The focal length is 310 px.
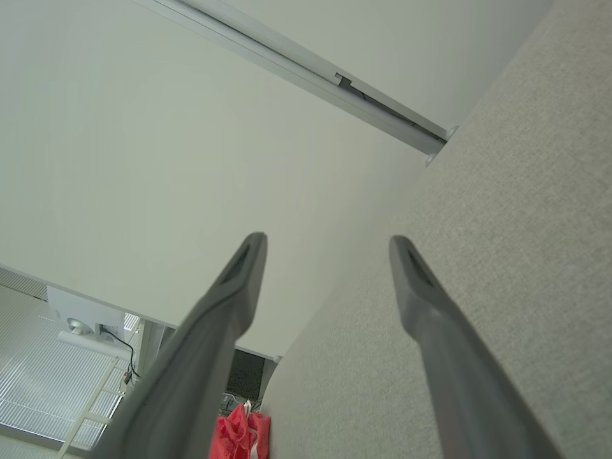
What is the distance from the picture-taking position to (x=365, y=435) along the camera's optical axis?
0.855 feet

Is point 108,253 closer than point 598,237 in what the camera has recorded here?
No

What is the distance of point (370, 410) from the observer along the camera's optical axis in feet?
0.882

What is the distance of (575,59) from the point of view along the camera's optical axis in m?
0.207

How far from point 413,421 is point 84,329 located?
6.262 ft

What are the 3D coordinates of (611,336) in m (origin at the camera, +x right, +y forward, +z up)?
(0.137, 0.124, -0.048)

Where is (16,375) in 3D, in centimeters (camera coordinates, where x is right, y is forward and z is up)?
(-218.2, 239.9, -110.1)

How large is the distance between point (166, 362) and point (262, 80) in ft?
2.074

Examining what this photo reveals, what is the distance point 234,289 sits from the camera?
83 mm

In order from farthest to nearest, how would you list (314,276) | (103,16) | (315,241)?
(314,276)
(315,241)
(103,16)

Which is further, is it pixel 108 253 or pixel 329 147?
pixel 108 253

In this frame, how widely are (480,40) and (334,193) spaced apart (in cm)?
41.5

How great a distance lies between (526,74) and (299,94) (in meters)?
0.432

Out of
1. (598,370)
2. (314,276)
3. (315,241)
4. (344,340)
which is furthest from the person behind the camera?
(314,276)

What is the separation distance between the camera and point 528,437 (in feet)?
0.153

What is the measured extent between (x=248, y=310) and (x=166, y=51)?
0.677 metres

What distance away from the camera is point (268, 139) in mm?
683

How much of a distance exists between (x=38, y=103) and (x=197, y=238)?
460 mm

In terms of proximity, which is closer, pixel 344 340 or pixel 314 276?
pixel 344 340

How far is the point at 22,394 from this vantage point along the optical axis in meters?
2.390

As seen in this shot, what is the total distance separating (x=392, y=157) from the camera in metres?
0.670

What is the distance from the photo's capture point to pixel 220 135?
691 mm

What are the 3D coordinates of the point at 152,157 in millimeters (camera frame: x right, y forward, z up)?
(-359, 750, 169)
